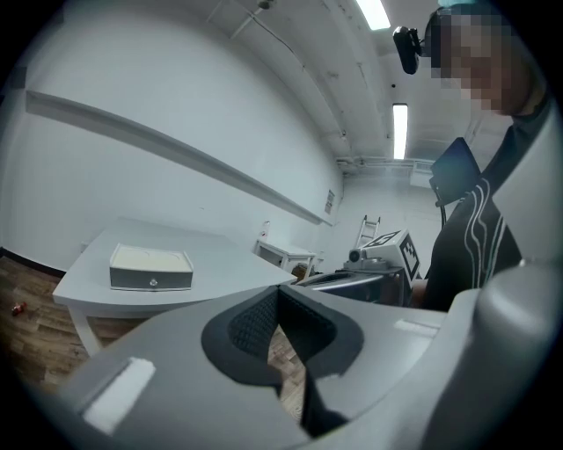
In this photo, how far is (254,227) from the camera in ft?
5.630

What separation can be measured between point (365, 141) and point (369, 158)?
0.427 m

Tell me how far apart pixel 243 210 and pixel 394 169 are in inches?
141.87

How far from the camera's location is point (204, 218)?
123.2cm

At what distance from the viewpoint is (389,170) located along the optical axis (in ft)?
8.777

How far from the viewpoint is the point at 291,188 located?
1.909 m

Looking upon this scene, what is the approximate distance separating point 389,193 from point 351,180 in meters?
1.084

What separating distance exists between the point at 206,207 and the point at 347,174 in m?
3.672

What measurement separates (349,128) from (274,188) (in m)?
1.994

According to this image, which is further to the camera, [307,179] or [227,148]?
[307,179]

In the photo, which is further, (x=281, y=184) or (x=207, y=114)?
(x=281, y=184)

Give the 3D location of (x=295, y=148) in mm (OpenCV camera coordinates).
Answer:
(209, -1109, 1803)

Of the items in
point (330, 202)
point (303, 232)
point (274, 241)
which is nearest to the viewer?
point (274, 241)

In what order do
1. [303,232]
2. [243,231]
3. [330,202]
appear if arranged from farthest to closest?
[330,202] > [303,232] > [243,231]

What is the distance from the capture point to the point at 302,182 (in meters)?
2.065

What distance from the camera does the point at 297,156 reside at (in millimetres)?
1868

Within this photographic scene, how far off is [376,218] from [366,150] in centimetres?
163.1

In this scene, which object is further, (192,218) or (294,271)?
(294,271)

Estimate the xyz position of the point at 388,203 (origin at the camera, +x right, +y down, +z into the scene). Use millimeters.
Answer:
(2654, -506, 2744)

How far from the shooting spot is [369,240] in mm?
2864

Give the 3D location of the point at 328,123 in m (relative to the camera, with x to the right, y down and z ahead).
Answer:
(0.841, -1.783, 1.949)

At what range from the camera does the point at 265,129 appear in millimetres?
1372

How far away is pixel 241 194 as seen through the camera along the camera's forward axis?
1484 millimetres
